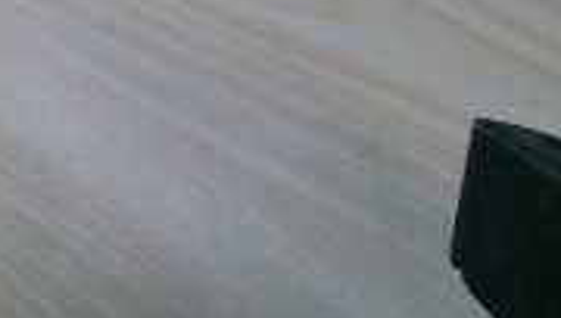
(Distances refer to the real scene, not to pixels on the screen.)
How far is it from the point at (490, 204) over to the point at (487, 275)? 1.0 centimeters.
Less than 10 centimeters from the camera: is that where the point at (375, 67) is? Reply YES or NO. NO.
What distance separates the point at (297, 291) from the camera? 13.7 centimeters.
Say the depth of the point at (91, 67). 15.5 centimeters.
How far does the camera sit from the point at (490, 204)? 9.8 centimeters.
